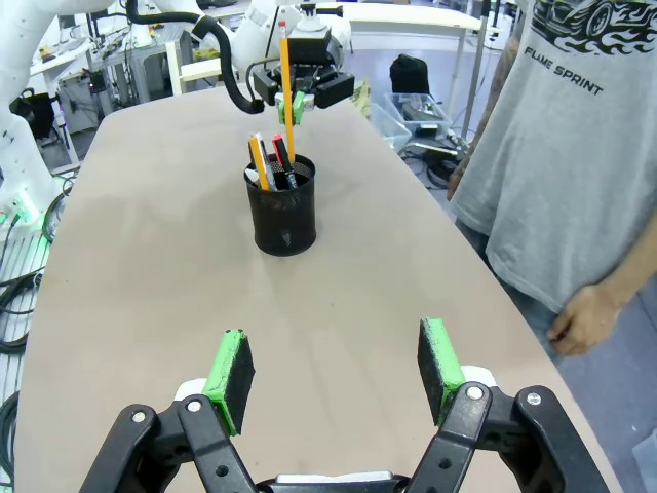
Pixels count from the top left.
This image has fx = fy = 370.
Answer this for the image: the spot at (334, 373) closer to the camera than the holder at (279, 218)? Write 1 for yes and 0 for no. 1
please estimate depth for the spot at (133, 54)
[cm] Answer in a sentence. The distance between the lens and the spot at (133, 54) is 176.8 cm.
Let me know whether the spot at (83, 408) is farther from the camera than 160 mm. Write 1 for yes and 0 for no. 1
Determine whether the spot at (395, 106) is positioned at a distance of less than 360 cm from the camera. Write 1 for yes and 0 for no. 1
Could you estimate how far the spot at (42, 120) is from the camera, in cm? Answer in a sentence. The spot at (42, 120) has a depth from the camera of 179.9 cm.
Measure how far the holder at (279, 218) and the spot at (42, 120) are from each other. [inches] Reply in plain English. Straight-line distance, the holder at (279, 218) to the spot at (42, 120): 95.8 in.
